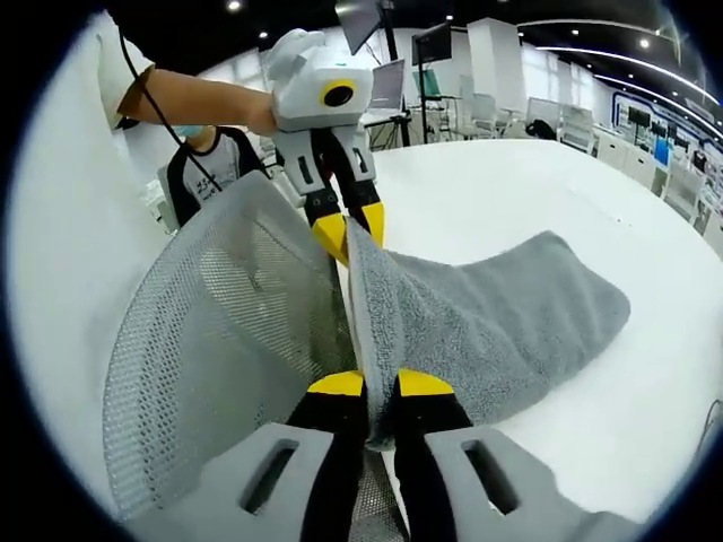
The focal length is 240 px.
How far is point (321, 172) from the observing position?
19.6 cm

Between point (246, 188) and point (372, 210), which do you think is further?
point (246, 188)

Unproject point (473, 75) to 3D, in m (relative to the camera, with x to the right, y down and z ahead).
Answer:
(1.889, -3.607, 3.167)

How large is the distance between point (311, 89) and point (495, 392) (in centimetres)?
27.3

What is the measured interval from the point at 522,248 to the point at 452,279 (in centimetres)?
12.4

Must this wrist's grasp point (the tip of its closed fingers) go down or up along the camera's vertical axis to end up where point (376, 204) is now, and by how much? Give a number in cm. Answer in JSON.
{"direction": "up", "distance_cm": 10.8}

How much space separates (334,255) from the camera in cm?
18.6

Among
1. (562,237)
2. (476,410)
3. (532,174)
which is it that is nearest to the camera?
(476,410)

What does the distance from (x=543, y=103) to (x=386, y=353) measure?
3.262 meters

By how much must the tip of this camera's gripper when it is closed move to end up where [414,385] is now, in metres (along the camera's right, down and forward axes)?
(0.005, -0.005, -0.037)

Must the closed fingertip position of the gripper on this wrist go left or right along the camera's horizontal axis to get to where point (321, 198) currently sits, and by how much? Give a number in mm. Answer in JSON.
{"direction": "left", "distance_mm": 53}

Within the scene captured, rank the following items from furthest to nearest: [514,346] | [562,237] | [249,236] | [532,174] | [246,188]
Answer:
[532,174] > [562,237] > [246,188] > [249,236] > [514,346]

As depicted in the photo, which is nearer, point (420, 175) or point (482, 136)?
point (420, 175)

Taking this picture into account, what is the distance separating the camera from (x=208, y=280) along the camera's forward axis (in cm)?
18.4

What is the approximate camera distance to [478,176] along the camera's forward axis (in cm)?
52.7

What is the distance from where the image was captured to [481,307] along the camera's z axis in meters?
0.231

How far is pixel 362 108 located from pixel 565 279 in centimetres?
29.8

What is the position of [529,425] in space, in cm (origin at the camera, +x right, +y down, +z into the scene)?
(13.3, 13.7, 13.8)

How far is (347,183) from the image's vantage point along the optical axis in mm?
206

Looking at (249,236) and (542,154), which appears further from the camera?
(542,154)

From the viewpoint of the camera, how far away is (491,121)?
104.11 inches

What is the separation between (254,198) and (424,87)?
1.986 m

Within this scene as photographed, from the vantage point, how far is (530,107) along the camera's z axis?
6.423 ft

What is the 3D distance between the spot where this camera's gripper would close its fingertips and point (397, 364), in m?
0.019

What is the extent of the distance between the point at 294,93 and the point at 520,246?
32.7cm

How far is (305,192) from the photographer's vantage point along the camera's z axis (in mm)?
178

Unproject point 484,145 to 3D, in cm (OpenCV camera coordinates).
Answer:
(42.7, -46.7, 77.7)
